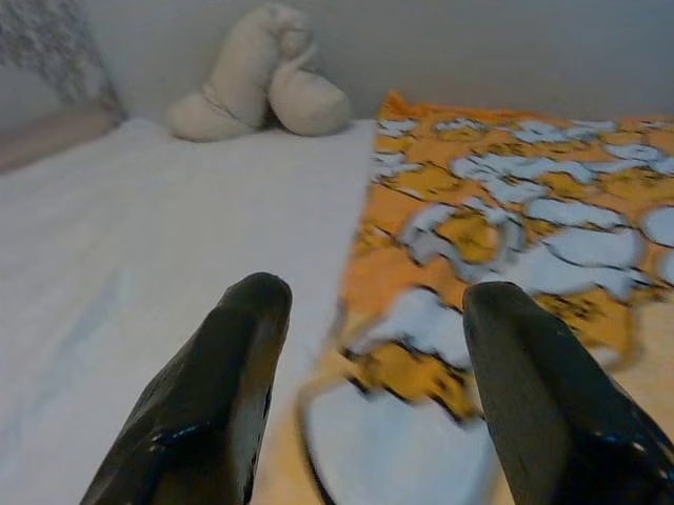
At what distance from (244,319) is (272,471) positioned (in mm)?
246

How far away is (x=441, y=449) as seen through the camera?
275mm

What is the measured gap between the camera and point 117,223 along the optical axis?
0.672 m

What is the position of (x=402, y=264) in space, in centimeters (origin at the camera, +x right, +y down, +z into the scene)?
(7.1, 1.2, 49.0)

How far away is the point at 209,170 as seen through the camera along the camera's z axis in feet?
2.831

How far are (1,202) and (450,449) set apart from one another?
0.899 m

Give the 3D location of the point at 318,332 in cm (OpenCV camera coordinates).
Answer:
(-2.1, 7.6, 41.2)

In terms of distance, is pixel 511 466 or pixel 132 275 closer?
pixel 511 466

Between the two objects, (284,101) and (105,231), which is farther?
(284,101)

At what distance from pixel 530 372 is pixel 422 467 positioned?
0.224 m

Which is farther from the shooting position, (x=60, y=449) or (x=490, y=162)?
(x=490, y=162)

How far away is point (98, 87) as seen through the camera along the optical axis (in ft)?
4.066

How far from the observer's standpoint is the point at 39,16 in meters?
1.052

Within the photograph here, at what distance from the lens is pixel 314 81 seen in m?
1.059

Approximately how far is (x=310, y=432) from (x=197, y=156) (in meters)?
0.789

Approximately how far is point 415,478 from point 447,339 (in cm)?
13.9

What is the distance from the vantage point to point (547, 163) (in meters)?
0.793

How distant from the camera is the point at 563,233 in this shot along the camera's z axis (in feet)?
1.795

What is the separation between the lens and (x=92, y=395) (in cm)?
36.2

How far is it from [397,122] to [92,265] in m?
0.794

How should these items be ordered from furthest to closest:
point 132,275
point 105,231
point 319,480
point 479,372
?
point 105,231 → point 132,275 → point 319,480 → point 479,372

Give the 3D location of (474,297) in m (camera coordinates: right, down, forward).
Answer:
(0.032, 0.010, 0.103)

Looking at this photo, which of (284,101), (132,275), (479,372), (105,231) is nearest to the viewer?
(479,372)
